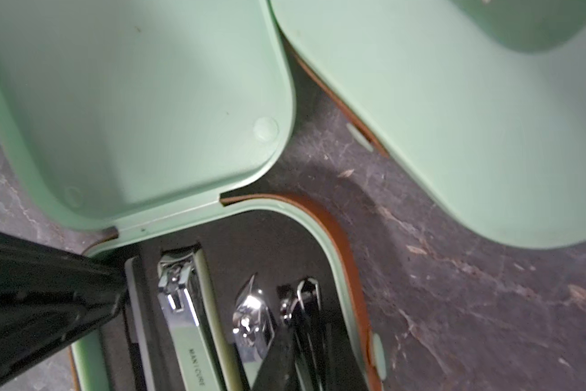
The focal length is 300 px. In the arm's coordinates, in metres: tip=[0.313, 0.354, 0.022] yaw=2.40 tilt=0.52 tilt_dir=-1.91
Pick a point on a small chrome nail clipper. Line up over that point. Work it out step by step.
Small chrome nail clipper: pixel (304, 298)
Where the gripper would land: (315, 345)
Offset right in the picture ≈ -0.004 m
Offset up in the picture ≈ 0.013 m
Picture right, in the arm's axes = (cos(yaw), sin(yaw)) = (cos(2.40), sin(2.40)) = (-0.737, 0.675)
Picture up, in the arm's axes = (-sin(yaw), cos(yaw)) = (-0.675, -0.737)
Move = offset right × picture right + offset up × picture up = -0.004 × (-0.737, 0.675) + 0.013 × (-0.675, -0.737) = (-0.006, -0.012) m
Goal = tip + move = (0.313, 0.354) + (-0.006, -0.012) = (0.307, 0.342) m
Distance to move = √((-0.006)² + (-0.012)²) = 0.013 m
Already lined up (within 0.02 m)? 0.013 < 0.02, so yes
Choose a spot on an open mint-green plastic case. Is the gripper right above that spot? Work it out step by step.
Open mint-green plastic case: pixel (110, 54)
Where the gripper would land: (315, 345)
Offset right in the picture ≈ -0.067 m
Offset up in the picture ≈ 0.088 m
Picture right, in the arm's axes = (cos(yaw), sin(yaw)) = (cos(2.40), sin(2.40)) = (-0.737, 0.675)
Picture up, in the arm's axes = (-sin(yaw), cos(yaw)) = (-0.675, -0.737)
Move = offset right × picture right + offset up × picture up = -0.067 × (-0.737, 0.675) + 0.088 × (-0.675, -0.737) = (-0.010, -0.110) m
Goal = tip + move = (0.313, 0.354) + (-0.010, -0.110) = (0.303, 0.244) m
Distance to move = √((-0.010)² + (-0.110)²) = 0.110 m
Lined up (within 0.02 m)? 0.110 ≥ 0.02, so no
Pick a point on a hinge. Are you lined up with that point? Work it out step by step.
Hinge: pixel (167, 217)
Where the gripper would land: (315, 345)
Offset right in the picture ≈ -0.053 m
Offset up in the picture ≈ 0.037 m
Picture right, in the arm's axes = (cos(yaw), sin(yaw)) = (cos(2.40), sin(2.40)) = (-0.737, 0.675)
Picture up, in the arm's axes = (-sin(yaw), cos(yaw)) = (-0.675, -0.737)
Move = offset right × picture right + offset up × picture up = -0.053 × (-0.737, 0.675) + 0.037 × (-0.675, -0.737) = (0.014, -0.063) m
Goal = tip + move = (0.313, 0.354) + (0.014, -0.063) = (0.327, 0.291) m
Distance to move = √(0.014² + (-0.063)²) = 0.065 m
Lined up (within 0.02 m)? 0.065 ≥ 0.02, so no
